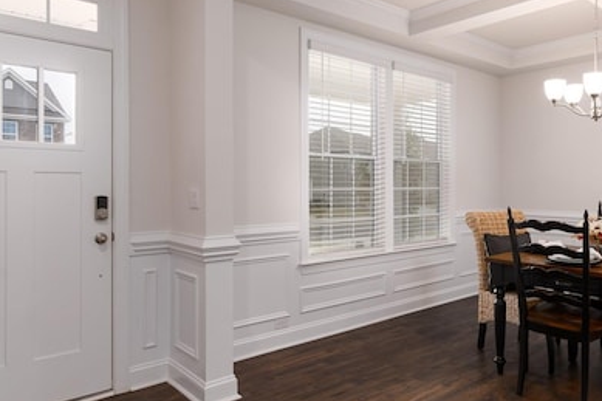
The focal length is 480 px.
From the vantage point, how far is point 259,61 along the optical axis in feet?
12.2

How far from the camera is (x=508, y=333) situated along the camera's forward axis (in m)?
3.97

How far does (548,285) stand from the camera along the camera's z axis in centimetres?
276

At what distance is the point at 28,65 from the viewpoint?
2.85 m

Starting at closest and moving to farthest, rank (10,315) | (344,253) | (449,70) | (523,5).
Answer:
(10,315) → (523,5) → (344,253) → (449,70)

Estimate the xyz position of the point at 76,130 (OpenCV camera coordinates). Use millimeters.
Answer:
(-1328, -420, 3006)

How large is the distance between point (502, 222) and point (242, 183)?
7.23 ft

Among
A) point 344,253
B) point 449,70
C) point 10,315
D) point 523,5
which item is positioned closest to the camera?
point 10,315

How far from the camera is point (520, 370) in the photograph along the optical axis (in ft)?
9.45

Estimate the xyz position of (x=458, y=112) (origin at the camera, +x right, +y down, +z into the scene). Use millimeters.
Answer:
(1794, -999, 5262)

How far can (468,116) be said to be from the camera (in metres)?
5.37

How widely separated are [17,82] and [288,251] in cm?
213

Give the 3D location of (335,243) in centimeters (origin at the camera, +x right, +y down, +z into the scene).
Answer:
(31, 38, 423)

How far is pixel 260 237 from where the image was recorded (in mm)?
3762

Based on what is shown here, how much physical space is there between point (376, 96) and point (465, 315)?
229cm

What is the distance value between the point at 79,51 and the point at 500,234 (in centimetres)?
335

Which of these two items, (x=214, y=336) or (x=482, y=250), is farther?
(x=482, y=250)

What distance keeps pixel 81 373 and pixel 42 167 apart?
1254 millimetres

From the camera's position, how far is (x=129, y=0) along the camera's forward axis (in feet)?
10.4

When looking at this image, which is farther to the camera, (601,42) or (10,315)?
(601,42)

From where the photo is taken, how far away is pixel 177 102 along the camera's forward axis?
10.7ft

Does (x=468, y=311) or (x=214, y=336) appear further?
(x=468, y=311)

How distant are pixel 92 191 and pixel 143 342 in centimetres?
104
